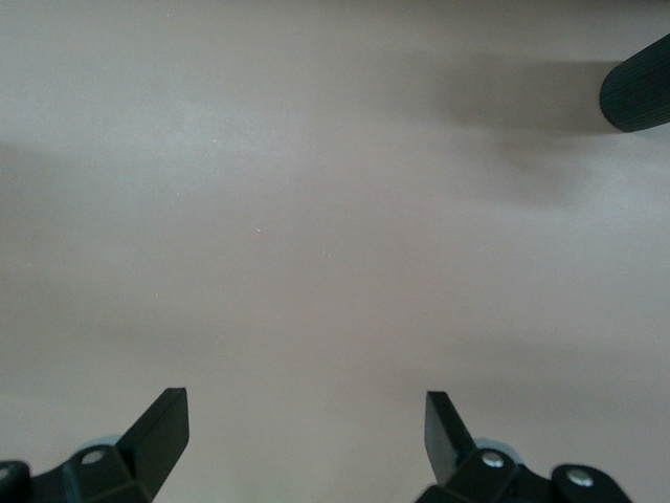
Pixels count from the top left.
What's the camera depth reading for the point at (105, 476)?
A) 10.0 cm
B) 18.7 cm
A)

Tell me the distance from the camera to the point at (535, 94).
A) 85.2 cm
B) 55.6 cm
B)

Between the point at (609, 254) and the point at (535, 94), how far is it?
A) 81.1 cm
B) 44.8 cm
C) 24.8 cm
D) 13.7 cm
C)

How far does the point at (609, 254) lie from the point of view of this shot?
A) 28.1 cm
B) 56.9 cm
B)

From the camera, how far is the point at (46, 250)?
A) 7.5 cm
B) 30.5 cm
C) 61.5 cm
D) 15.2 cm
C)

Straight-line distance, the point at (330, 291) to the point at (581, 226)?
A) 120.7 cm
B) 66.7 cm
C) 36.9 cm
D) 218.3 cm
C)

